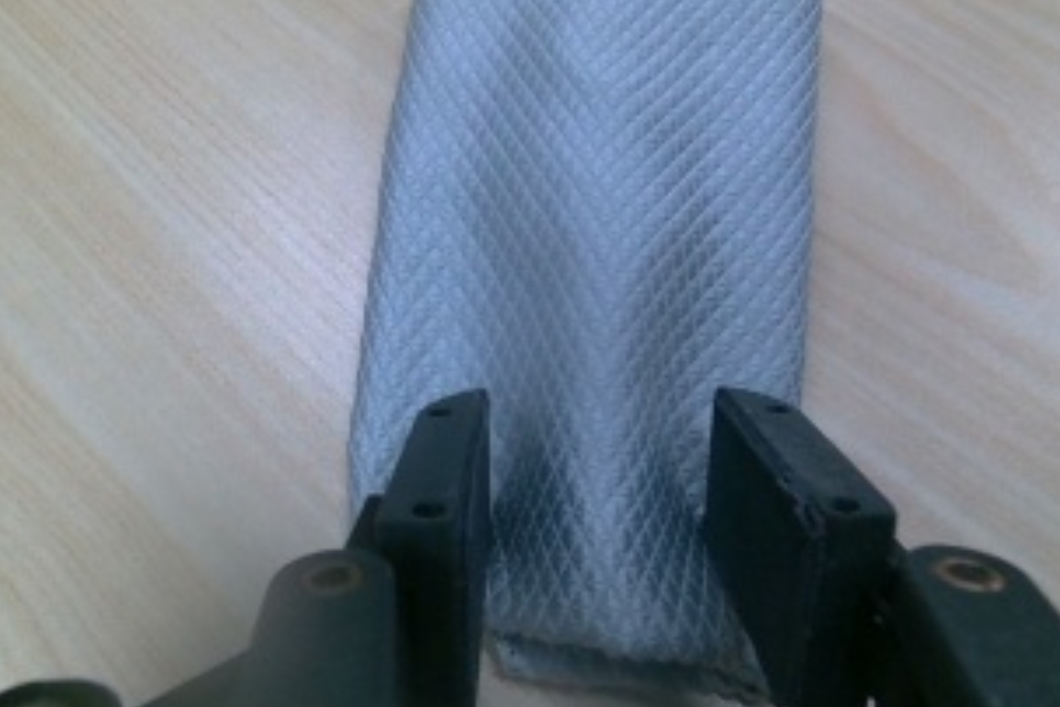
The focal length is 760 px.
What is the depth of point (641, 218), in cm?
11.3
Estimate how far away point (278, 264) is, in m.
0.132
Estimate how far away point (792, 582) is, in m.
0.073
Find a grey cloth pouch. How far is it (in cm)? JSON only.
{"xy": [589, 274], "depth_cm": 10.9}
